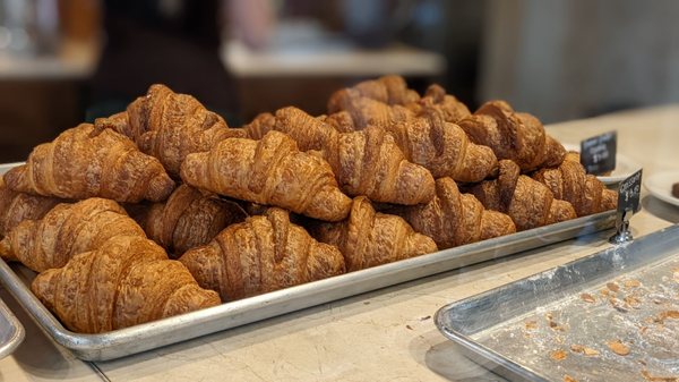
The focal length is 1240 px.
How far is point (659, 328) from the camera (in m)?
1.01
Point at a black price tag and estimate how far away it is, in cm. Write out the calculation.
Location: (629, 193)
Opposite edges: (624, 212), (638, 170)
Size in pixels = √((638 - 624)² + (212 - 170)²) = 44 px
Actual size ≈ 4.2 cm
Depth = focal length × actual size / size in pixels = 1240 × 4.2 / 44 = 118.4 cm
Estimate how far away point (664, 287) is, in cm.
107.9
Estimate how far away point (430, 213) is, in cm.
108.5
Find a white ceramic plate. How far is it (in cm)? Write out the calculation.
Location: (619, 170)
Opposite edges: (563, 144), (634, 172)
Size in pixels = √((634 - 563)² + (172 - 144)²) = 76 px
Actual size ≈ 8.4 cm
Depth = focal length × actual size / size in pixels = 1240 × 8.4 / 76 = 137.1 cm
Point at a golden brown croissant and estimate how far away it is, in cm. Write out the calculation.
Location: (354, 156)
Opposite edges: (259, 116), (431, 195)
Size in pixels = √((431 - 259)² + (195 - 116)²) = 189 px
Actual size ≈ 16.4 cm
Depth = focal length × actual size / size in pixels = 1240 × 16.4 / 189 = 107.6 cm
